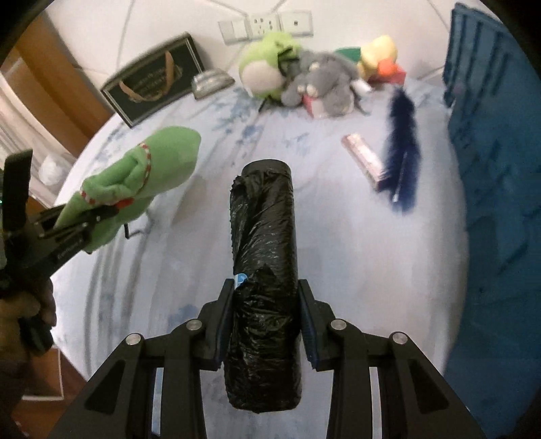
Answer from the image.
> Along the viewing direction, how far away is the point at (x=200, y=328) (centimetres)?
Approximately 7.3 cm.
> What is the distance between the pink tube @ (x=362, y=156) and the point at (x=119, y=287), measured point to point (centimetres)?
approx 44.6 cm
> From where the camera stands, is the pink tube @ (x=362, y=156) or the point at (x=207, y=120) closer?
The pink tube @ (x=362, y=156), it seems.
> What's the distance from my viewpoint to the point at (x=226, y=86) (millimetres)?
Around 444 mm.
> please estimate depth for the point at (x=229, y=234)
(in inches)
Roughly 11.1 in from the viewpoint.
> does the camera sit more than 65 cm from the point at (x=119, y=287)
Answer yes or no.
No.
